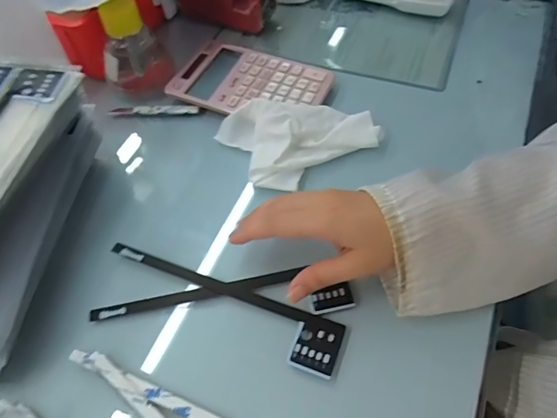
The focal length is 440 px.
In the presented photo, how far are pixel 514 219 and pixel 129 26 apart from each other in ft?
1.399

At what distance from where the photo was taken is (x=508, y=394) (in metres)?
0.374

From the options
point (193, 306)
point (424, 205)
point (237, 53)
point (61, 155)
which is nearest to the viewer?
point (424, 205)

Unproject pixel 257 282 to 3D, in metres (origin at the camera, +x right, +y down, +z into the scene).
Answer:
(-0.018, 0.064, 0.384)

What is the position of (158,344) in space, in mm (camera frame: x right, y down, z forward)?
(-98, 110, 357)

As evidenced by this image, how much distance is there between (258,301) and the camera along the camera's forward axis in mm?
375

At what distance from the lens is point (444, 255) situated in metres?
0.316

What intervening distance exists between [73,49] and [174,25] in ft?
0.520

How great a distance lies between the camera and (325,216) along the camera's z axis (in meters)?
0.321

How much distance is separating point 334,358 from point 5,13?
461 millimetres

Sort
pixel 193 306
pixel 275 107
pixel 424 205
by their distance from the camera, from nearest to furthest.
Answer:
1. pixel 424 205
2. pixel 193 306
3. pixel 275 107

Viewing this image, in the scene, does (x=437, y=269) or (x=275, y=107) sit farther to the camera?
(x=275, y=107)

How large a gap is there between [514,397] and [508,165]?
7.58 inches

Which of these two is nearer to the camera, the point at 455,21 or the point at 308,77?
the point at 308,77

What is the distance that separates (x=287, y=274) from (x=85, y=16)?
36.0cm

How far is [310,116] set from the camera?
46.2 centimetres

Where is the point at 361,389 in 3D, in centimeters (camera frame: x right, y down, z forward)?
(6.3, 13.7, 33.4)

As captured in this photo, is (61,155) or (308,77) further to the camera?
(308,77)

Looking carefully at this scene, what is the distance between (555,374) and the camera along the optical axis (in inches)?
12.88

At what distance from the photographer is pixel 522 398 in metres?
0.357

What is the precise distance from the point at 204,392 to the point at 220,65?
0.383 m

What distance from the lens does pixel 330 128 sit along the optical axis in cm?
46.2

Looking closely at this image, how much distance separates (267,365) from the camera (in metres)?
0.343
